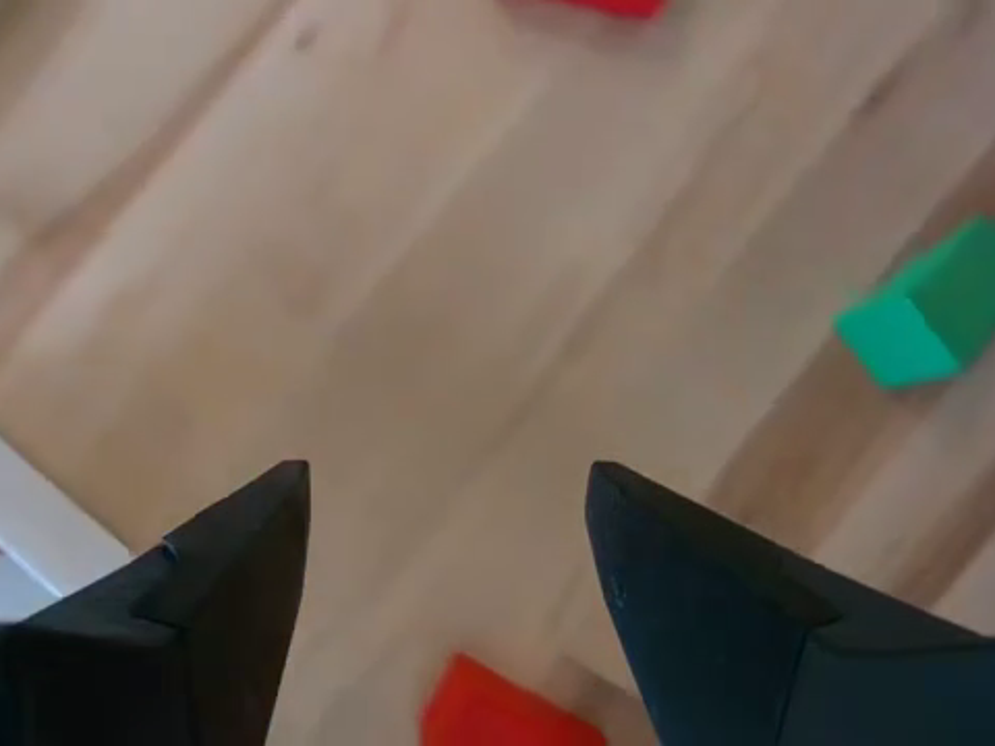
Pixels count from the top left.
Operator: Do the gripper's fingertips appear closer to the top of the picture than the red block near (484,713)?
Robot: Yes.
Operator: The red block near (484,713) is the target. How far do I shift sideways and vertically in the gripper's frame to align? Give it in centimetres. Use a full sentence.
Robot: Aligning the claw with the red block near (484,713) in the gripper frame takes 2 centimetres right and 13 centimetres down.
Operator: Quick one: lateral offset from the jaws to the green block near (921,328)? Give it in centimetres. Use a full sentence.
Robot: To be in line with the green block near (921,328), the fingertips should slide 16 centimetres right.
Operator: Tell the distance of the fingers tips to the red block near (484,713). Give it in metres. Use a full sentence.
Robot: The distance separating the red block near (484,713) from the fingertips is 0.16 metres.
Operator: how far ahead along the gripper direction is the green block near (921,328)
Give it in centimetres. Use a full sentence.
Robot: The along-axis distance from the fingertips to the green block near (921,328) works out to 11 centimetres.
